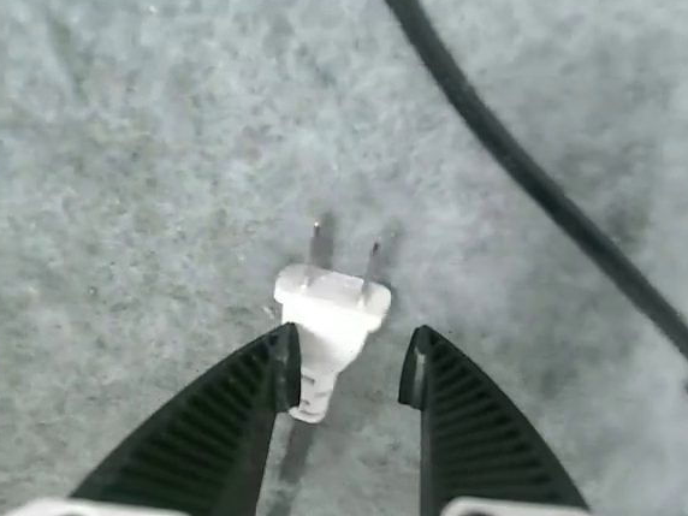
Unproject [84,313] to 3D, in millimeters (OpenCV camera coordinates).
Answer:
(-60, 13, 127)

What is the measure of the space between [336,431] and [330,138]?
80 mm

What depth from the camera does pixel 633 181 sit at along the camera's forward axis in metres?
0.119

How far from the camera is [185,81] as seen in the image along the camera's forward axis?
106 millimetres

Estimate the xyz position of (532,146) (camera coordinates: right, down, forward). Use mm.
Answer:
(40, -24, 115)

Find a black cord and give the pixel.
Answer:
[527,173]

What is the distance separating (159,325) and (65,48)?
2.46 inches

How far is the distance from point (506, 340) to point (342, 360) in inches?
1.69

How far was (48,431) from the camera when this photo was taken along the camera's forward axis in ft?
0.465

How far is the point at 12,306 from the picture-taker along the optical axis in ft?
0.411

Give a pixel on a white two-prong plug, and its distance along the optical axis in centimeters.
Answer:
(331, 303), 12.0 centimeters

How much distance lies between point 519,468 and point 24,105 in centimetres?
11.2

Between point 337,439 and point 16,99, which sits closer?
point 16,99

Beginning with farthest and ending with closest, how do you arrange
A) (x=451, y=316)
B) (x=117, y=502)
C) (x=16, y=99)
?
(x=451, y=316) → (x=16, y=99) → (x=117, y=502)

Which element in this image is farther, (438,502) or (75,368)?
(75,368)

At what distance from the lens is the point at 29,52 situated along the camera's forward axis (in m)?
0.102

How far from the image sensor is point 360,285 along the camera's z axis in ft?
0.412

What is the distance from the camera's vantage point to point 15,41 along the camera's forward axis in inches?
3.99

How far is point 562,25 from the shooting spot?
0.104m
